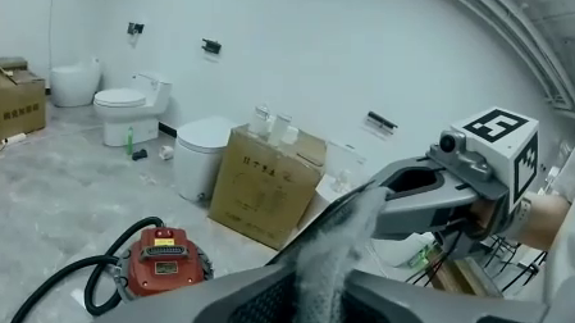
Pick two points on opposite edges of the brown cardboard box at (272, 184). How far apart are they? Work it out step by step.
True size ≈ 56.0 cm
Endpoints: (221, 167), (312, 198)
Apparent size = √((312 − 221)² + (198 − 167)²) = 96 px
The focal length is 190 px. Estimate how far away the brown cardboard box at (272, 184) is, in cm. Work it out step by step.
Distance from the camera = focal length × true size / apparent size = 190 × 56.0 / 96 = 110.8 cm
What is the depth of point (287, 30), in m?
1.511
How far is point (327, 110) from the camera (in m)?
1.748
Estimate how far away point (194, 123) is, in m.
1.300
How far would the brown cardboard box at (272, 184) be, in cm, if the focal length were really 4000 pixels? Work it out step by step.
Distance from the camera = focal length × true size / apparent size = 4000 × 56.0 / 96 = 2333.3 cm
